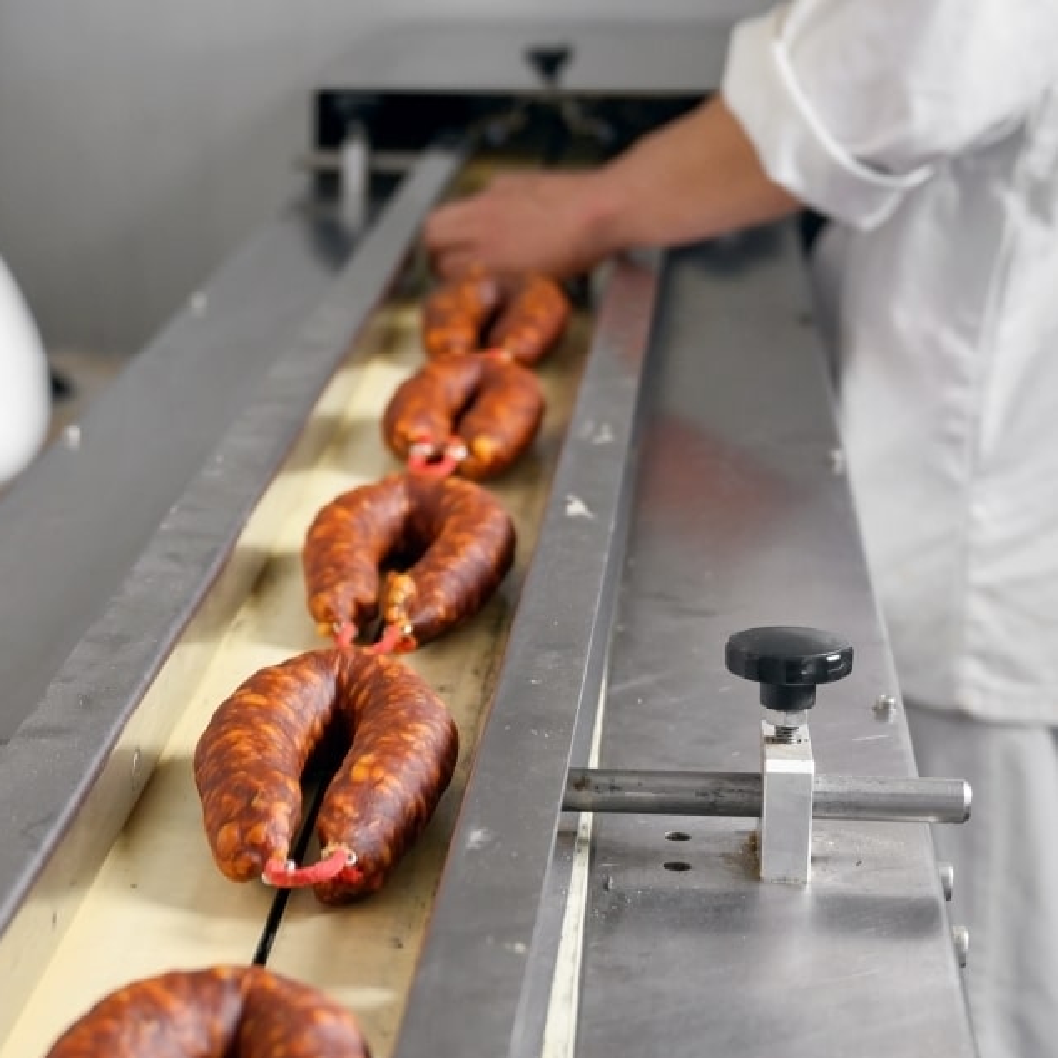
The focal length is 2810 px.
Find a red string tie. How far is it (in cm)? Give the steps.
Location: (310, 871)
Opposite edges: (261, 878), (356, 858)
Span in the image = √((356 - 261)² + (878 - 858)²) = 97 px
Actual span ≈ 4.0 cm
Depth = focal length · actual span / span in the image = 2810 · 4.0 / 97 = 115.9 cm
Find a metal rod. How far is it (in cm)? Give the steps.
Location: (747, 794)
Opposite edges: (567, 791), (968, 801)
Span in the image = √((968 - 567)² + (801 - 791)²) = 401 px
Actual span ≈ 17.3 cm
Depth = focal length · actual span / span in the image = 2810 · 17.3 / 401 = 121.2 cm
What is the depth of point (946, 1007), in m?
1.14
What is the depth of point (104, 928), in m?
1.17
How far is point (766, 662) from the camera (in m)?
1.19
